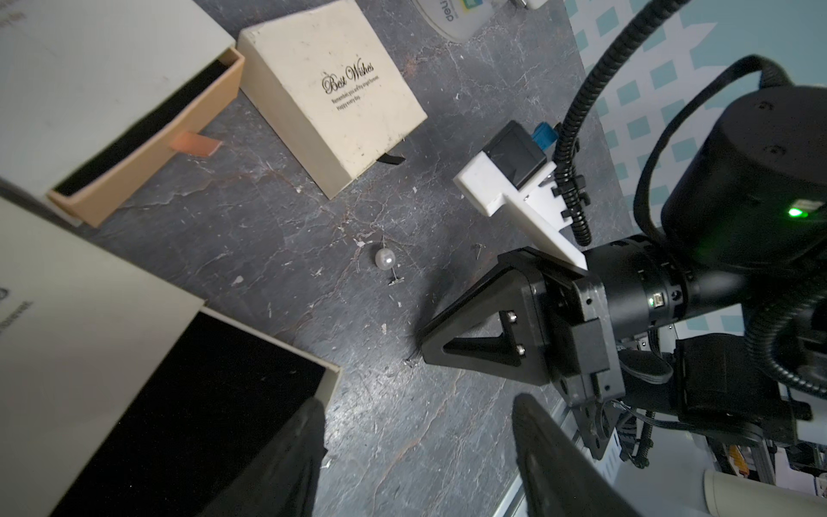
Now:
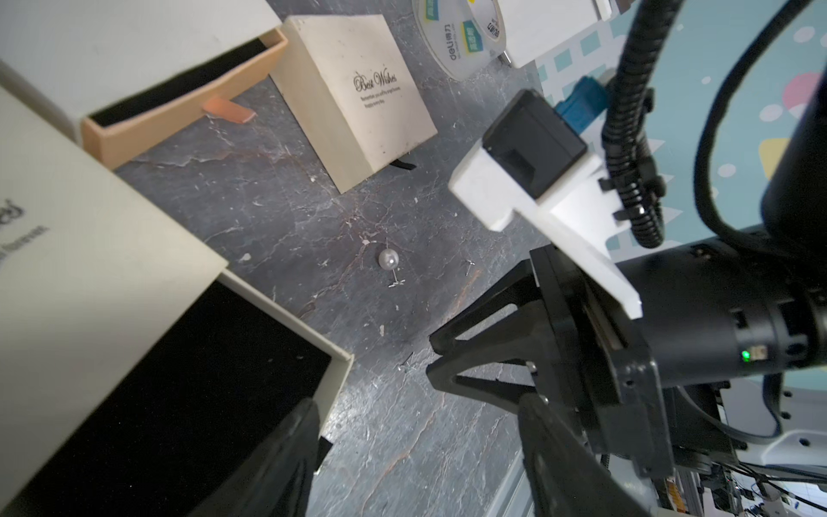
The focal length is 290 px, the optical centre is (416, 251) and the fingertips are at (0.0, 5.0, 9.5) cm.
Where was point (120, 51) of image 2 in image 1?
[72, 117]
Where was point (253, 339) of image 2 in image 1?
[244, 362]
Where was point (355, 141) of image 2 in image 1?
[328, 150]
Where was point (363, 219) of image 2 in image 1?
[356, 220]
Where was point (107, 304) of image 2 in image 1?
[94, 358]
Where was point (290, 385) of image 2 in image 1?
[286, 398]
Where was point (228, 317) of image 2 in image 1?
[216, 346]
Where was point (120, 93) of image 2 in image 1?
[79, 160]
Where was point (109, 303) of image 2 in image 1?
[96, 357]
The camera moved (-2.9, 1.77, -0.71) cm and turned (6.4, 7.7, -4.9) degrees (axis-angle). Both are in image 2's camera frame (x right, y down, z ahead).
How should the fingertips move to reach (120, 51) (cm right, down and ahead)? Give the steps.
In image 1: (72, 117)
Lens distortion: small
Without the rotation = (72, 117) rotated by (-6.4, -7.7, 4.9) degrees = (-1, 100)
Parallax in x = -1 − 120 = -121 px
Pixels from centre = -1 − 416 = -417 px
Depth = (focal length × move right − pixels from centre × move ahead) ÷ parallax = (290 × (-2.9) − (-417) × (-0.71)) ÷ (-121) = (-841 − 296.07) ÷ (-121) = -1137.07 ÷ (-121) = 9.4 cm
Right of the camera ≈ -9.7 cm
Down from the camera ≈ -6.1 cm
From the fingertips = (right, down, depth) − fingertips = (-9.7, -6.1, 9.4) − (0.0, 5.0, 9.5) = (-9.7, -11.1, -0.1) cm
Is that point where the fingertips would close? no
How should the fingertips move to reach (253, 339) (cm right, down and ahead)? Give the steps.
In image 1: (244, 362)
Lens distortion: small
Without the rotation = (244, 362) rotated by (-6.4, -7.7, 4.9) degrees = (163, 395)
Parallax in x = 163 − 253 = -90 px
Pixels from centre = 163 − 416 = -253 px
Depth = (focal length × move right − pixels from centre × move ahead) ÷ parallax = (290 × (-2.9) − (-253) × (-0.71)) ÷ (-90) = (-841 − 179.63) ÷ (-90) = -1020.63 ÷ (-90) = 11.3 cm
Right of the camera ≈ -6.4 cm
Down from the camera ≈ 3.2 cm
From the fingertips = (right, down, depth) − fingertips = (-6.4, 3.2, 11.3) − (0.0, 5.0, 9.5) = (-6.4, -1.8, 1.8) cm
Is that point where the fingertips would close? no
